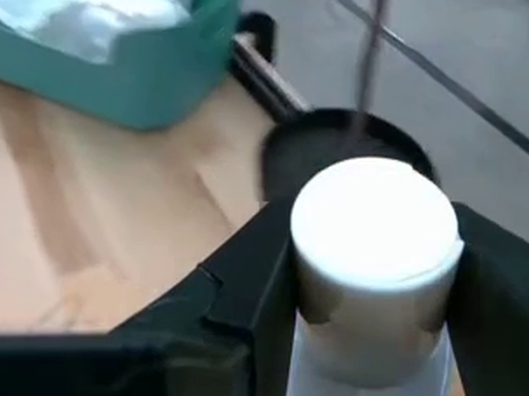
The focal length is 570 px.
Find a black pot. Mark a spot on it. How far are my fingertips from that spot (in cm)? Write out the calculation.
Where the fingertips would meet: pixel (370, 224), depth ≈ 10.9 cm
Black pot: pixel (305, 141), depth ≈ 40.2 cm
Forward = object depth - fingertip depth = 40.2 - 10.9 = 29.3 cm
Right of the fingertips ≈ -1.7 cm
Down from the fingertips ≈ -0.9 cm
Total distance = √(forward² + right² + down²) = √(29.3² + (-1.7)² + (-0.9)²) = 29.4 cm
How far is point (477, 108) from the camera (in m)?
2.210
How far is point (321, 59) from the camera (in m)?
2.308
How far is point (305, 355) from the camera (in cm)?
9.7
